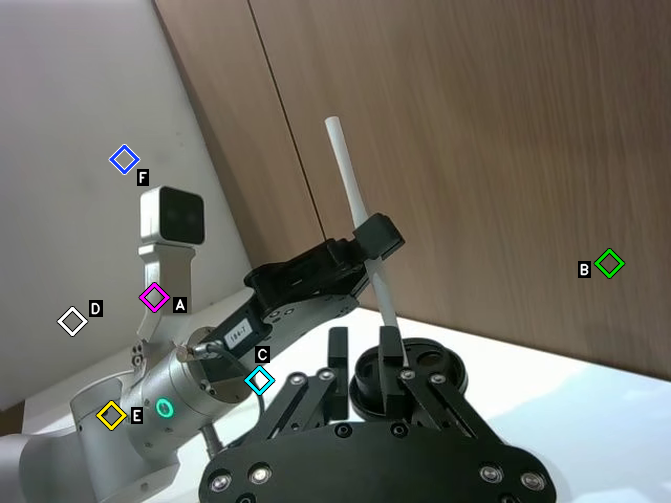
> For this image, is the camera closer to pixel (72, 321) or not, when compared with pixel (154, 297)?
No.
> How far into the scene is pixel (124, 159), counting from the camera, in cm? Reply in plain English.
Maybe 81.2cm.
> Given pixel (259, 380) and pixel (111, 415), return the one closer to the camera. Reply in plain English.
Pixel (111, 415) is in front.
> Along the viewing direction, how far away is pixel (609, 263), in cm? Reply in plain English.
Approximately 34.9cm.
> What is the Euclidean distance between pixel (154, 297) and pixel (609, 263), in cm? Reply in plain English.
Just about 36.7cm.
